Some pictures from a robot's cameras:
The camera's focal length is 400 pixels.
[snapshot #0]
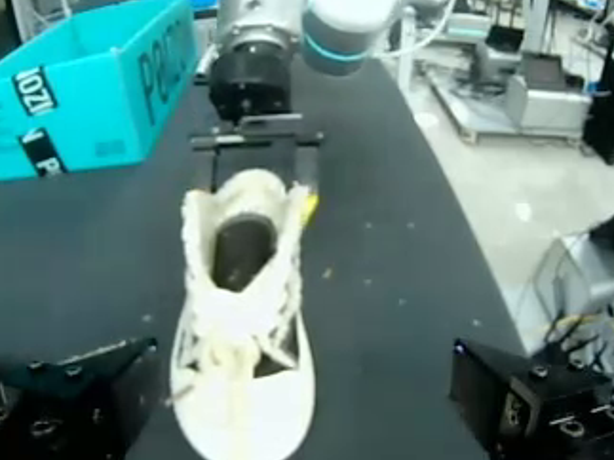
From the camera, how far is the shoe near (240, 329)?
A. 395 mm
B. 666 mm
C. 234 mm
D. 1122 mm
C
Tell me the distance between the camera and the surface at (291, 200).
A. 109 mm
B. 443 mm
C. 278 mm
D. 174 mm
C
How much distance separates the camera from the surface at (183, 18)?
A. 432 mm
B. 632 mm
B
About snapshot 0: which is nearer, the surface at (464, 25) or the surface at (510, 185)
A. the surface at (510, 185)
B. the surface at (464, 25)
A
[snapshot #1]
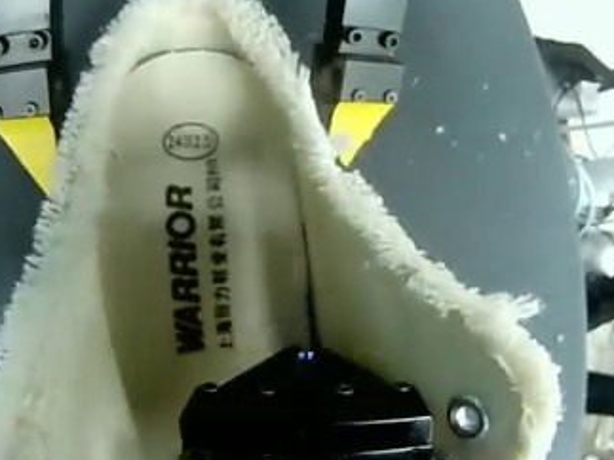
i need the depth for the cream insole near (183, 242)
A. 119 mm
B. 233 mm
A
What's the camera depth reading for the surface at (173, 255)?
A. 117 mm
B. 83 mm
A
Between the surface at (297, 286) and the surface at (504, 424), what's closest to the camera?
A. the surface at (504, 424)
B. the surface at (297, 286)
A
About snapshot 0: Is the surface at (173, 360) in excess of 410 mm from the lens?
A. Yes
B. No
B
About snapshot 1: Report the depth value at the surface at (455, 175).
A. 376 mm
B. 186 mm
B
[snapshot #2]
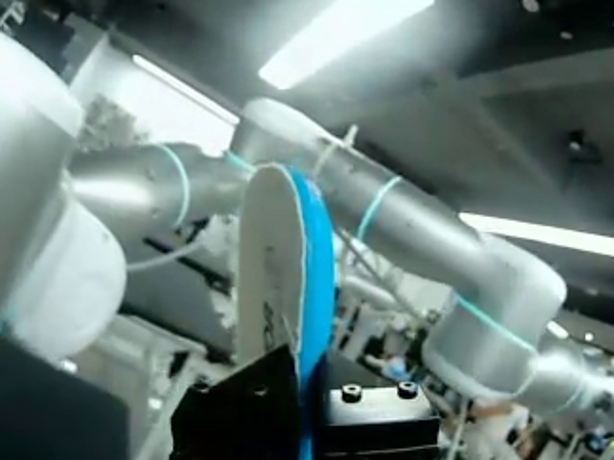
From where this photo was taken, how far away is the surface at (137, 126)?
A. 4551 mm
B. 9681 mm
A
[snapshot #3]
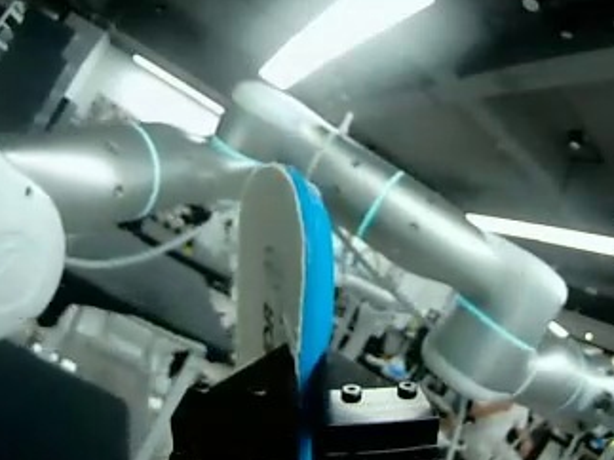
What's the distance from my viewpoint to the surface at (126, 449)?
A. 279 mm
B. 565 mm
B
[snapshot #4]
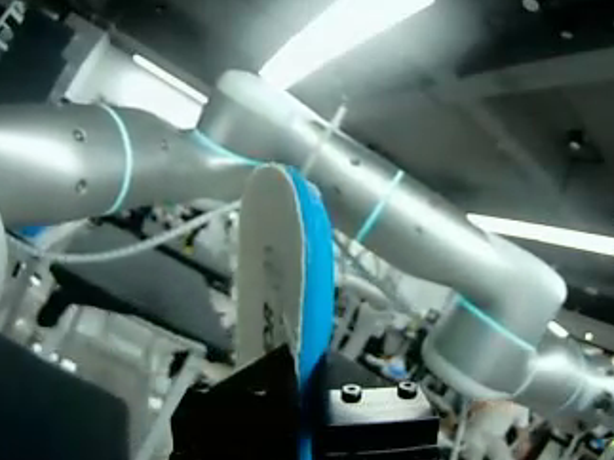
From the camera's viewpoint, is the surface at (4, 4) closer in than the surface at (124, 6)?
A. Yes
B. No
A
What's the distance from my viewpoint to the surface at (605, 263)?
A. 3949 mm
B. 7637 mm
A
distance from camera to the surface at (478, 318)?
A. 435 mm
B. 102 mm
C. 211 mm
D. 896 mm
A
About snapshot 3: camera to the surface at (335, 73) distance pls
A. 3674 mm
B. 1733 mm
A
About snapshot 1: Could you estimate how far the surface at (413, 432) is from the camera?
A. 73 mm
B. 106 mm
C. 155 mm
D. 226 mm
A
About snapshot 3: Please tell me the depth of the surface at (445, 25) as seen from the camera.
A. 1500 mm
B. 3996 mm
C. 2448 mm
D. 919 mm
C
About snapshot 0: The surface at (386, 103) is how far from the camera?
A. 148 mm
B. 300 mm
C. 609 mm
C
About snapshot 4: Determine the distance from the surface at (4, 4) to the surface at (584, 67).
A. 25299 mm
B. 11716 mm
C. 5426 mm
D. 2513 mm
C
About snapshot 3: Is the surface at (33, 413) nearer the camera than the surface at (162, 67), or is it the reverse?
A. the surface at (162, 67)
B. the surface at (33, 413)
B
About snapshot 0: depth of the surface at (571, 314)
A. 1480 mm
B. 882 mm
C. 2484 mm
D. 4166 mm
B
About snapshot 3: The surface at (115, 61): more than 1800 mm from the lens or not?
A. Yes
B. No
A
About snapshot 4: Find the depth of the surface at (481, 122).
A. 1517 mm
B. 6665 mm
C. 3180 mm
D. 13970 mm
C
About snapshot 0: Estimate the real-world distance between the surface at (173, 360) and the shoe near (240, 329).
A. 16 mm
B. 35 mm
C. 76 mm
C
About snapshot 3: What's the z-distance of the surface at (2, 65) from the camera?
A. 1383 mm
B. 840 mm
A
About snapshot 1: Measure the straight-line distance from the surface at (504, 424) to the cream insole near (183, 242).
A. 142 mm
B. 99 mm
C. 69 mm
B
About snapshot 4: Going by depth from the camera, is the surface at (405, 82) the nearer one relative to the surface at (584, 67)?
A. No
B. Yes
A
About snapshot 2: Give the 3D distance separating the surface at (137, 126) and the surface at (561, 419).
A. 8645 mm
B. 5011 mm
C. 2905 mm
B
